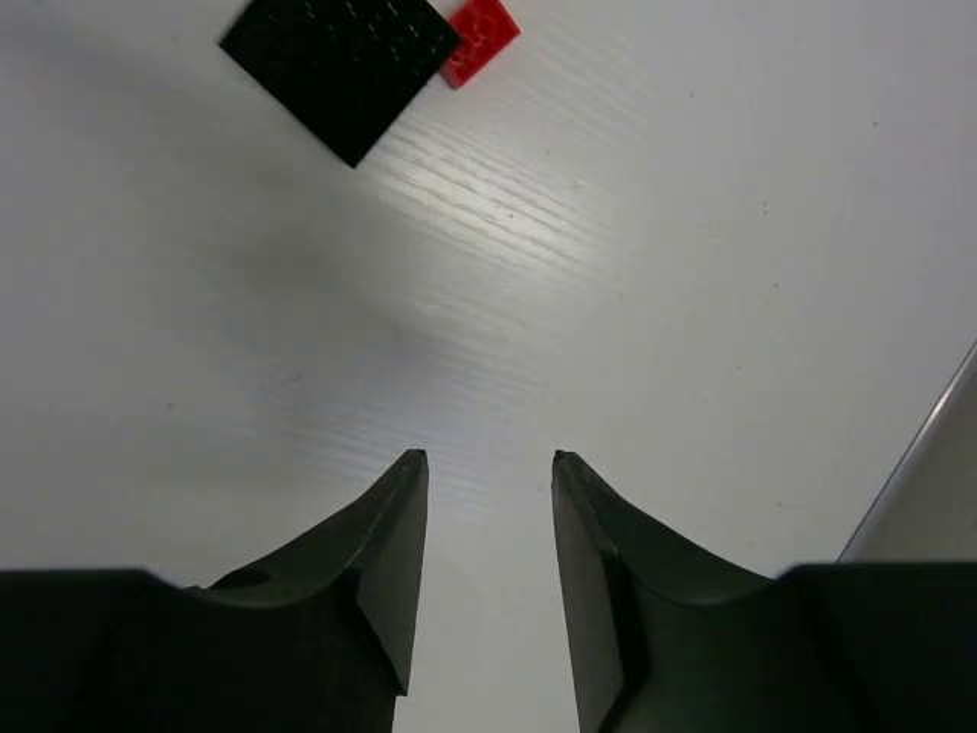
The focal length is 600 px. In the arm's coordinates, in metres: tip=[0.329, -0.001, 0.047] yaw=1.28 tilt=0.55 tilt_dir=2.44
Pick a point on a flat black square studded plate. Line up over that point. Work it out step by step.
Flat black square studded plate: pixel (339, 63)
Spot straight below the gripper: (443, 368)
Error right in the picture ≈ -0.028 m
Error up in the picture ≈ 0.096 m
Picture right, in the arm's axes = (cos(yaw), sin(yaw)) = (cos(1.28), sin(1.28)) = (0.287, 0.958)
Picture up, in the arm's axes = (-sin(yaw), cos(yaw)) = (-0.958, 0.287)
Move = error right × picture right + error up × picture up = -0.028 × (0.287, 0.958) + 0.096 × (-0.958, 0.287) = (-0.100, 0.001) m
Target = tip + move = (0.329, -0.001) + (-0.100, 0.001) = (0.229, 0.000) m
Distance to move = √((-0.100)² + 0.001²) = 0.100 m
Lined up to begin with (within 0.02 m)? 0.100 ≥ 0.02, so no
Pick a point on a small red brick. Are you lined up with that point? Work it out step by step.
Small red brick: pixel (481, 40)
Spot straight below the gripper: (443, 368)
Error right in the picture ≈ 0.013 m
Error up in the picture ≈ 0.102 m
Picture right, in the arm's axes = (cos(yaw), sin(yaw)) = (cos(1.28), sin(1.28)) = (0.287, 0.958)
Picture up, in the arm's axes = (-sin(yaw), cos(yaw)) = (-0.958, 0.287)
Move = error right × picture right + error up × picture up = 0.013 × (0.287, 0.958) + 0.102 × (-0.958, 0.287) = (-0.094, 0.042) m
Target = tip + move = (0.329, -0.001) + (-0.094, 0.042) = (0.235, 0.041) m
Distance to move = √((-0.094)² + 0.042²) = 0.103 m
Lined up (within 0.02 m)? 0.103 ≥ 0.02, so no
